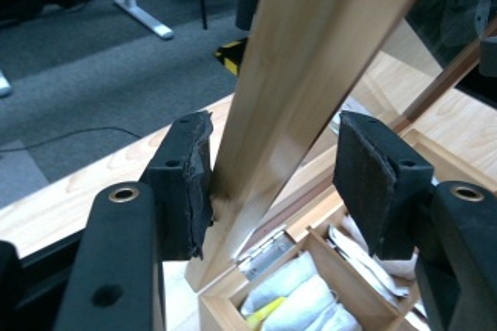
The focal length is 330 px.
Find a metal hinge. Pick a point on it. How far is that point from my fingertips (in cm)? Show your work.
Where the fingertips would meet: pixel (281, 153), depth: about 11.2 cm
Metal hinge: pixel (266, 252), depth: about 20.3 cm
Forward = object depth - fingertip depth = 20.3 - 11.2 = 9.1 cm
Right of the fingertips: about -0.1 cm
Down from the fingertips: about 6.2 cm
Distance = sqrt(forward^2 + right^2 + down^2) = sqrt(9.1^2 + (-0.1)^2 + 6.2^2) = 11.0 cm
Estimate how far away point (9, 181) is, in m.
1.067
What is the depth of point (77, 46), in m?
1.598
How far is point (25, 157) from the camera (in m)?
1.135
